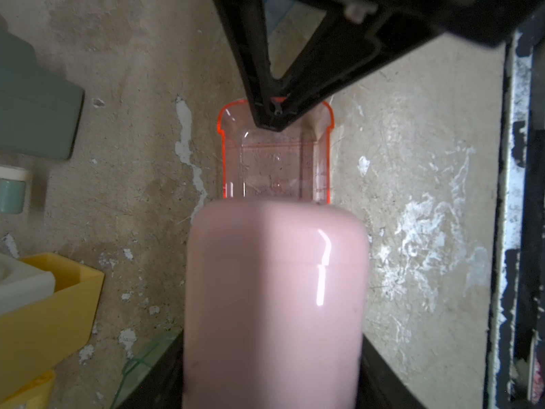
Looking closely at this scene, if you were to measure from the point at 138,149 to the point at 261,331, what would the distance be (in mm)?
145

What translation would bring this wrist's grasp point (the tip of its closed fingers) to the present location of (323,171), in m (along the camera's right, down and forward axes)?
(0.030, -0.067, 0.041)

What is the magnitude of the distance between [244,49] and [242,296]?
7.2 cm

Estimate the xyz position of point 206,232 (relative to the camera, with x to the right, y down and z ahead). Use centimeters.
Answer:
(-1.9, 0.7, 6.5)

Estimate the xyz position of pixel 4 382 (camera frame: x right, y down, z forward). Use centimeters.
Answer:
(-13.1, 8.1, 11.3)

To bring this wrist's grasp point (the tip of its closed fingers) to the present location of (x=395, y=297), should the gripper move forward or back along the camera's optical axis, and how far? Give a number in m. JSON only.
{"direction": "forward", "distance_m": 0.038}

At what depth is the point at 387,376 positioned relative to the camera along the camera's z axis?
0.071 m

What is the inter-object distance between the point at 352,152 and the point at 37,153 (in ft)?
0.627

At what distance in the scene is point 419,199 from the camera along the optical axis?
0.431 ft

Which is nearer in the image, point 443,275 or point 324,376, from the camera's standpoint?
point 324,376

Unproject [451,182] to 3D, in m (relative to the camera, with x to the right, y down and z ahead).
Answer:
(0.101, -0.012, 0.129)

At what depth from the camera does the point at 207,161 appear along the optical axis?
0.488 ft

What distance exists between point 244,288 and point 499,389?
0.543 feet

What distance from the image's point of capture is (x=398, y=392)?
65 millimetres

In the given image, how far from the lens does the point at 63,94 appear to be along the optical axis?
0.473 ft

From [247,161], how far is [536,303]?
0.178 m

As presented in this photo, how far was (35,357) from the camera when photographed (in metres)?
0.125

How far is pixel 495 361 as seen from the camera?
0.127 meters

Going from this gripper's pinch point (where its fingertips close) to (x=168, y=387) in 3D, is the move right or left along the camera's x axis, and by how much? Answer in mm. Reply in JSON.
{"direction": "left", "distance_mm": 32}

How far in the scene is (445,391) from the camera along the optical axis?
0.131 metres

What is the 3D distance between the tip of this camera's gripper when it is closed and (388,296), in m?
0.078

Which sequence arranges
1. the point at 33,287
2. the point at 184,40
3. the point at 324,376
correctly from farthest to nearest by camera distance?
1. the point at 184,40
2. the point at 33,287
3. the point at 324,376

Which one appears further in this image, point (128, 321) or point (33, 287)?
point (128, 321)

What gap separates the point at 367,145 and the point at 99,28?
0.196 meters

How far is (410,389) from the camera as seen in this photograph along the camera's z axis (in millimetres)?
134

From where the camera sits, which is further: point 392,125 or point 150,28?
point 150,28

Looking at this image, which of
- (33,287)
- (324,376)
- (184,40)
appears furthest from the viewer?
(184,40)
